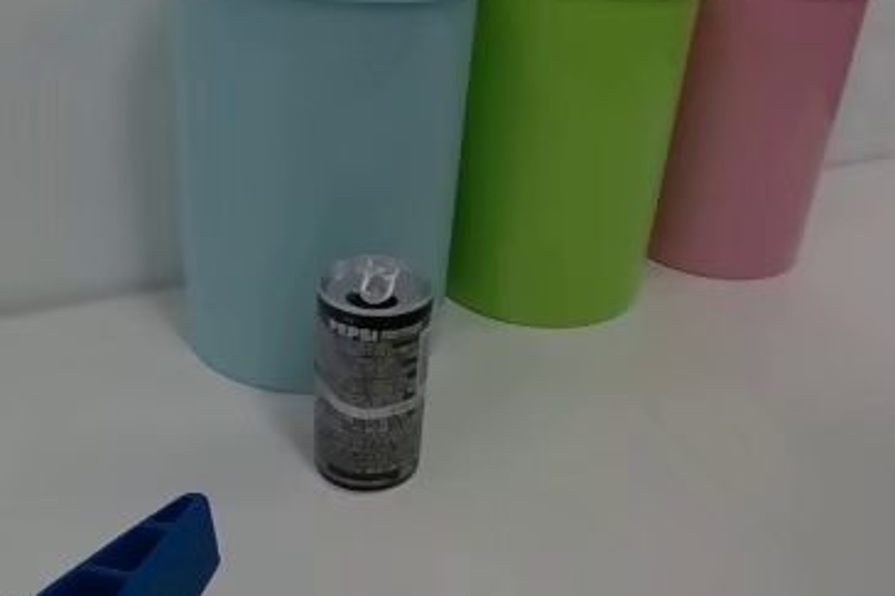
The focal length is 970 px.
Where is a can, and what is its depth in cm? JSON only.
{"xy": [373, 327], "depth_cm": 42.4}
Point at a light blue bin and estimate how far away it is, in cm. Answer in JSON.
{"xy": [305, 104], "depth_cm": 46.0}
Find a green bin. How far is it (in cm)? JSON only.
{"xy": [575, 82], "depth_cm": 56.0}
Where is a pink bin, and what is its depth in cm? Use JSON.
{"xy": [771, 60], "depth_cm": 65.7}
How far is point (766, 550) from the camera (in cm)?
45.5
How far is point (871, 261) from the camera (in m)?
0.801
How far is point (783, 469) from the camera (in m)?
0.518
